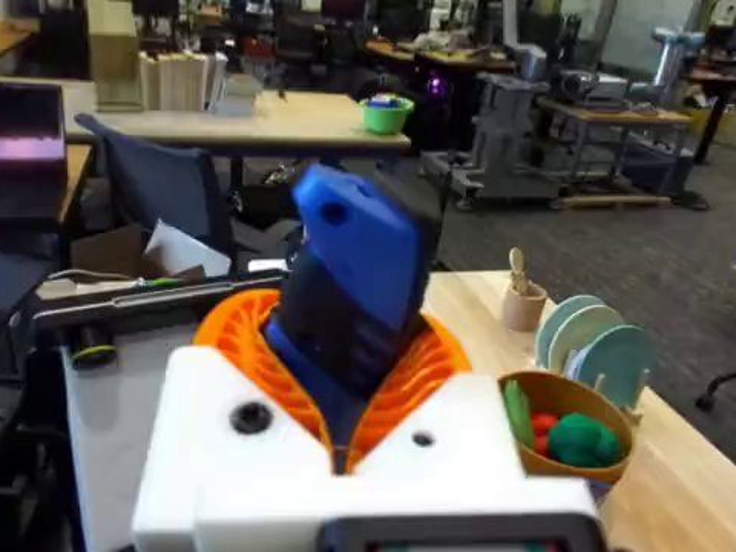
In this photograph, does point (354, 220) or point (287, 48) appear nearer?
point (354, 220)

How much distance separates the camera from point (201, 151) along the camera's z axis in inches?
50.23

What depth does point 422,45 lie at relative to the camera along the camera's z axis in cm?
413.9

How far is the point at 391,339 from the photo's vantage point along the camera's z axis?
162 mm

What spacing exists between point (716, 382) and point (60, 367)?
2.56 meters

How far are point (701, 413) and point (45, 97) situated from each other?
2.48 meters

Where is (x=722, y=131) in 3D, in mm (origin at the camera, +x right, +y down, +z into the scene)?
(3916, -1610, 6450)

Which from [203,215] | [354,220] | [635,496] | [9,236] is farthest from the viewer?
[203,215]

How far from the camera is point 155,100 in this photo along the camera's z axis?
2254 millimetres

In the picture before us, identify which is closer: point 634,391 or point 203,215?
point 634,391

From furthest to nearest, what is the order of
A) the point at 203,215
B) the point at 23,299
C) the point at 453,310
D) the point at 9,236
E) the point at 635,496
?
1. the point at 203,215
2. the point at 9,236
3. the point at 453,310
4. the point at 23,299
5. the point at 635,496

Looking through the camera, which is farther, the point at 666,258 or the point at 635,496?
the point at 666,258

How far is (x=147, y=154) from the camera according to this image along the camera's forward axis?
1347 mm

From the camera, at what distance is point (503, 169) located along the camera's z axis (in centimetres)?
404.1

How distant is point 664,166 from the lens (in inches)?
181.11

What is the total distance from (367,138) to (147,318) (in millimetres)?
1999

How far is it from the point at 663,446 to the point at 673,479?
5.2 centimetres

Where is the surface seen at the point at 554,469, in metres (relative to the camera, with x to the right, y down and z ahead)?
(0.159, 0.166, 0.495)

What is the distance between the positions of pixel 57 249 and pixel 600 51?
17.956 feet

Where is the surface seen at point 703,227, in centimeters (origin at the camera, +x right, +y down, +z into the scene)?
(246.8, -36.0, 431.1)

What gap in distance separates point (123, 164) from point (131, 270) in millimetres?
426

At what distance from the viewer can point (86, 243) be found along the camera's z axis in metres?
1.06

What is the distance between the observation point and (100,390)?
0.26 m
